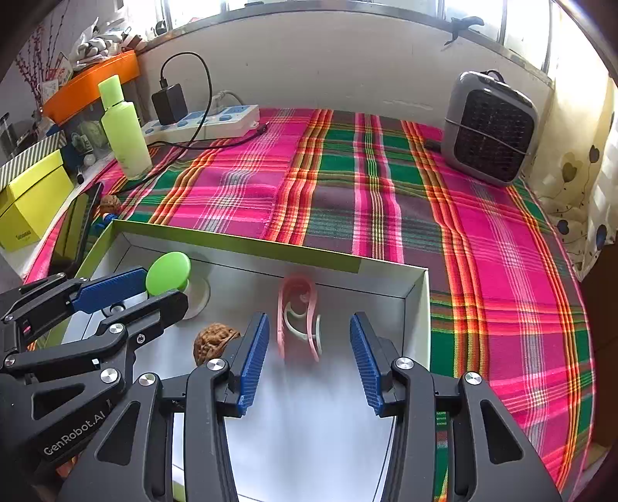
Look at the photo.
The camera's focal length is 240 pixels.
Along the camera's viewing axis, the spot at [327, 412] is 10.8 cm out.
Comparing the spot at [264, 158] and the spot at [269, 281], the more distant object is the spot at [264, 158].
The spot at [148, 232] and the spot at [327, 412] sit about 17.4 cm from each other.
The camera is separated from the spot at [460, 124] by 19.2 cm.
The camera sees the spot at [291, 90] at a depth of 38.7 cm.
